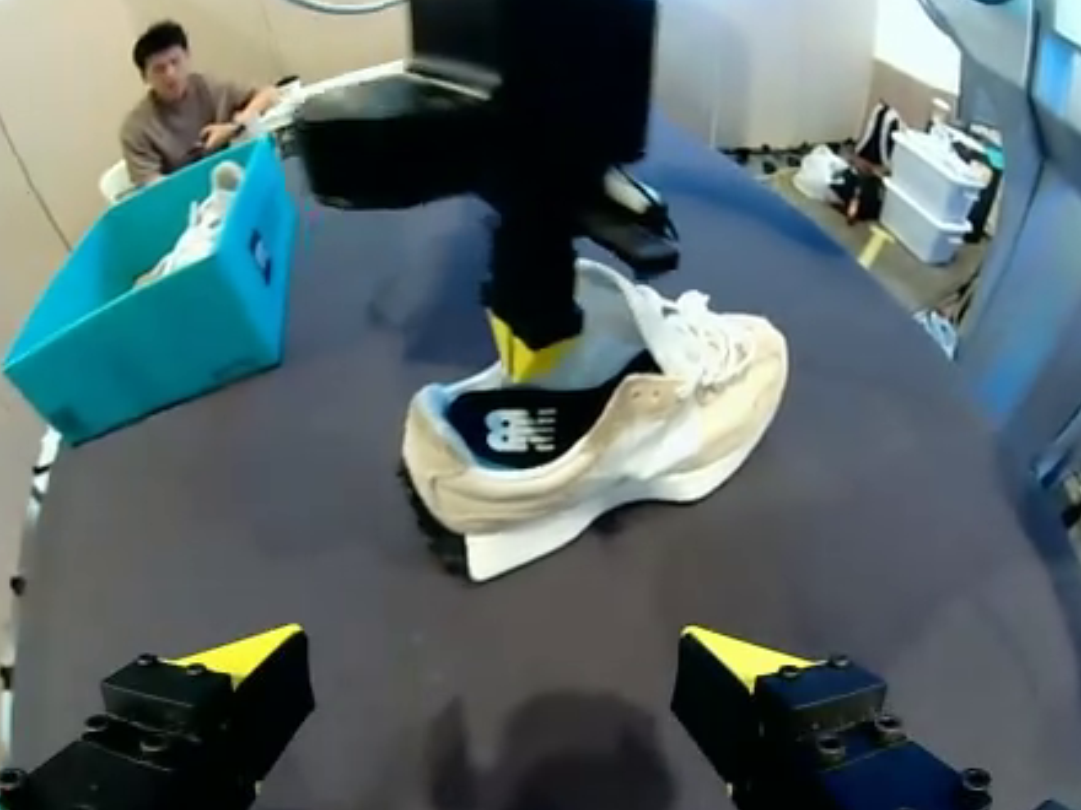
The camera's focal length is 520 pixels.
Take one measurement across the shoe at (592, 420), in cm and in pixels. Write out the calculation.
Physical size ≈ 24.8 cm
Edges: (435, 549), (723, 314)
Size in the image = √((723 − 435)² + (549 − 314)²) = 372 px
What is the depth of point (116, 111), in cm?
155.5
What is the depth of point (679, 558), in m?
0.311
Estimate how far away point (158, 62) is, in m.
1.096
